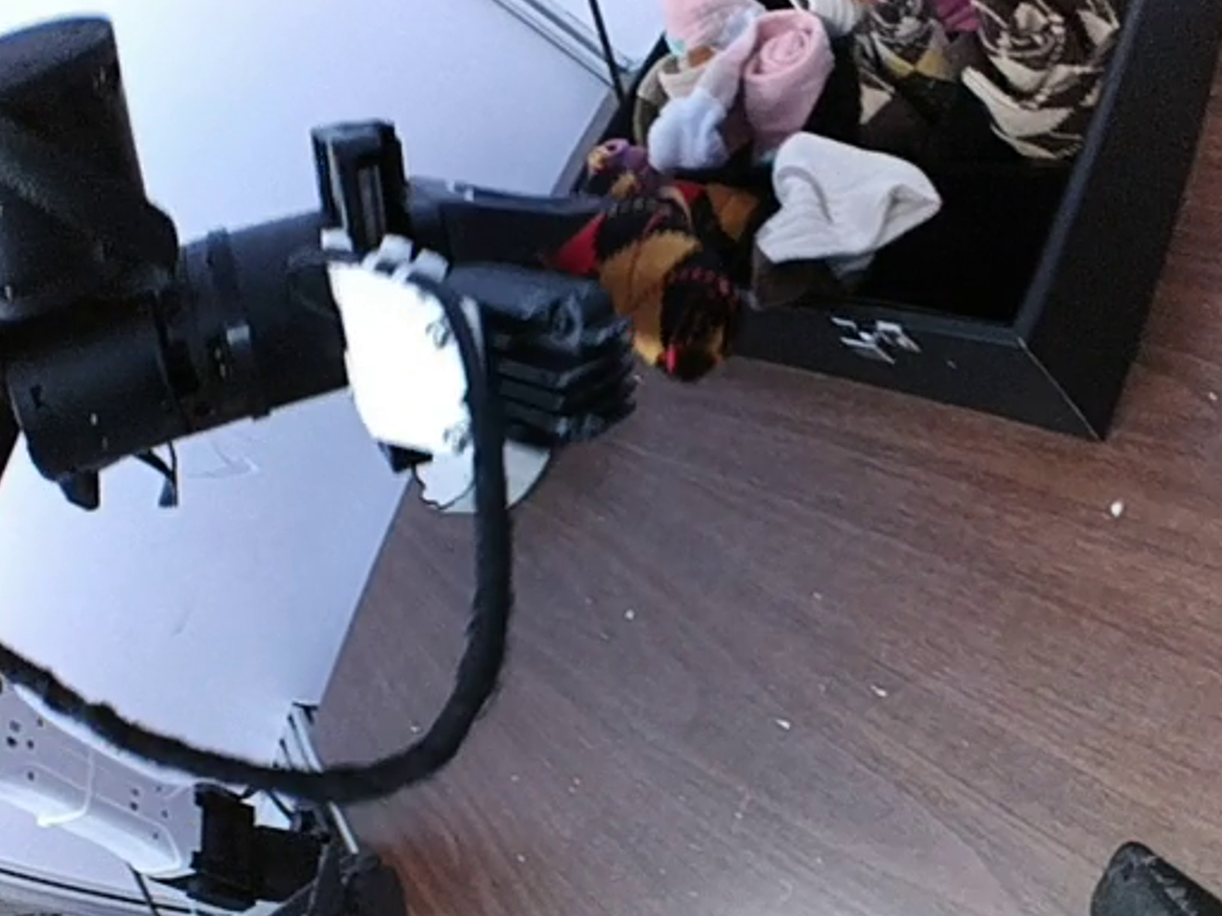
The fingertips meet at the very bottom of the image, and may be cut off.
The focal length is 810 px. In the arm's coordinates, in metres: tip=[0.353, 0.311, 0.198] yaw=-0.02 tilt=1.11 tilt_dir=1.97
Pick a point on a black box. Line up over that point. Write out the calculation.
Black box: pixel (1017, 319)
Where the gripper would land: (1132, 876)
Error right in the picture ≈ 0.021 m, after correcting for the viewing angle (in raw pixels, the point is left of the landing spot)
Error up in the picture ≈ 0.157 m
Picture right, in the arm's axes = (cos(yaw), sin(yaw)) = (cos(-0.02), sin(-0.02)) = (1.000, -0.020)
Picture up, in the arm's axes = (-sin(yaw), cos(yaw)) = (0.020, 1.000)
Move = error right × picture right + error up × picture up = 0.021 × (1.000, -0.020) + 0.157 × (0.020, 1.000) = (0.024, 0.157) m
Target = tip + move = (0.353, 0.311) + (0.024, 0.157) = (0.377, 0.468) m
Distance to move = √(0.024² + 0.157²) = 0.159 m
Lined up before moving (within 0.02 m)? 0.159 ≥ 0.02, so no
